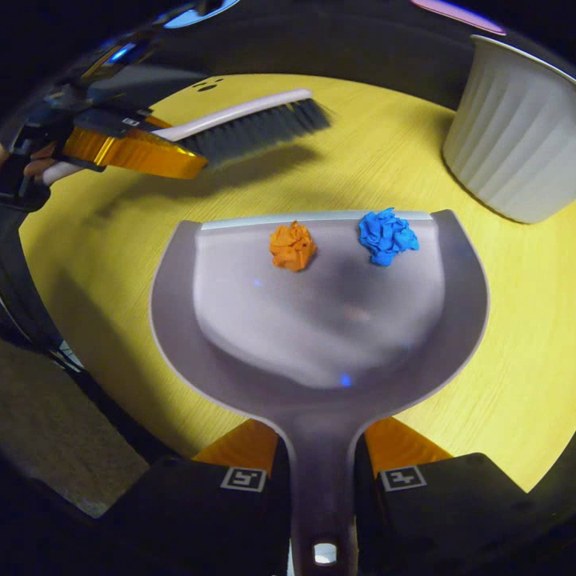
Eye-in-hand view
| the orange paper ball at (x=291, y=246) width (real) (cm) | 3.0 |
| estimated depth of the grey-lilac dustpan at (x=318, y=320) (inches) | 6.5 |
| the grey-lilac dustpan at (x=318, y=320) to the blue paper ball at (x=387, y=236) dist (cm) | 8.1 |
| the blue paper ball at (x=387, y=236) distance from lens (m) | 0.169 |
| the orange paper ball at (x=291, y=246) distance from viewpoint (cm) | 17.1 |
